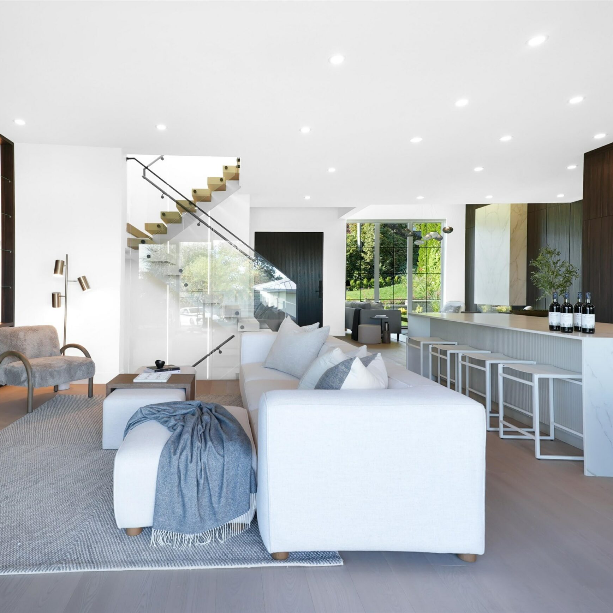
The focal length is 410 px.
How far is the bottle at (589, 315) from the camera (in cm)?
296.3
